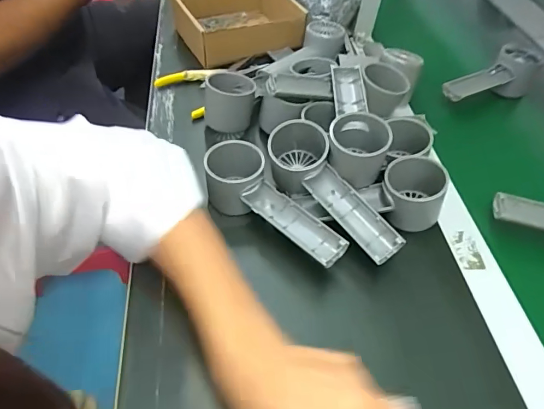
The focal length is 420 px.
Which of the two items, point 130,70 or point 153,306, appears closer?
point 153,306

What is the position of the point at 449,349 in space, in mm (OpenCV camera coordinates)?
(147, 120, 348)

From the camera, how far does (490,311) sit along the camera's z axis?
373 mm

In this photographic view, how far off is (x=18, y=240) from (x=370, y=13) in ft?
1.948

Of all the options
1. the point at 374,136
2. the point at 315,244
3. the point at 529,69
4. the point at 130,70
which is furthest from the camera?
the point at 130,70

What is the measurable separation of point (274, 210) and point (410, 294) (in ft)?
0.475

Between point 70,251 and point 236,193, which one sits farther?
point 236,193

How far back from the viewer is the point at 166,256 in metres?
0.325

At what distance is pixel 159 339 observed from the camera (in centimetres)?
33.3

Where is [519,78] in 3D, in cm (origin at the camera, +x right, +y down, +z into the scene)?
(34.1, -17.4, 57.9)

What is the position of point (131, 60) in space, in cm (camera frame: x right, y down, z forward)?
(-29.9, -30.6, 89.0)

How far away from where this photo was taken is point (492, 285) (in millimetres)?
389

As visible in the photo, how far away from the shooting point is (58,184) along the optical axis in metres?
0.290

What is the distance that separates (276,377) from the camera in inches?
9.97

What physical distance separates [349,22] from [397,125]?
0.305 metres

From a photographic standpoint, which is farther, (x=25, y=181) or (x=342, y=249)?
(x=342, y=249)

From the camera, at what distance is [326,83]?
0.480m

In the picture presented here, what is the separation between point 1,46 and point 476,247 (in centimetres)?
73.0

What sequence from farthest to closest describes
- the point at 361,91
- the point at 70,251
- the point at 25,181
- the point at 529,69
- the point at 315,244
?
the point at 529,69 → the point at 361,91 → the point at 315,244 → the point at 70,251 → the point at 25,181

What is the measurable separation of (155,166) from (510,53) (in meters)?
0.526

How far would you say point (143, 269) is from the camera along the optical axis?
369 mm

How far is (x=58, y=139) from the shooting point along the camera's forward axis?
11.88 inches

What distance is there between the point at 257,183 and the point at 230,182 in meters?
0.026
